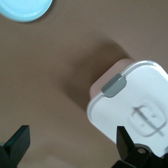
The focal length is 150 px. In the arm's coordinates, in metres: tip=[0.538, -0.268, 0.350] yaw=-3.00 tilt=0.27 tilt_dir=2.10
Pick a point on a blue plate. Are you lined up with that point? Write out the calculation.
Blue plate: at (20, 0)
Going straight down, the gripper lands at: (67, 62)
Gap right in the image ≈ -0.126 m
Gap up in the image ≈ 0.188 m
Image right, in the arm's axes = (cos(yaw), sin(yaw)) = (cos(-3.00), sin(-3.00)) = (-0.990, -0.141)
Image up, in the arm's axes = (-sin(yaw), cos(yaw)) = (0.141, -0.990)
Move = gap right × image right + gap up × image up = -0.126 × (-0.990, -0.141) + 0.188 × (0.141, -0.990) = (0.151, -0.168) m
Goal = tip + move = (0.538, -0.268) + (0.151, -0.168) = (0.689, -0.436) m
Distance to move = √(0.151² + (-0.168)²) = 0.226 m
Lined up (within 0.02 m)? 0.226 ≥ 0.02, so no
